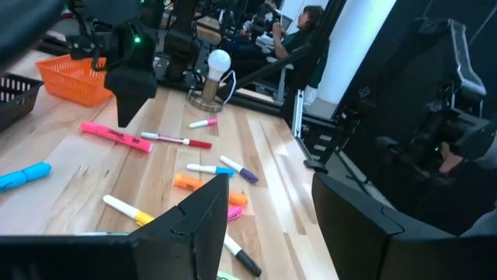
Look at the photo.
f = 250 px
* **end effector tip to the light blue marker located at (14, 179) distance:** 34.0 cm
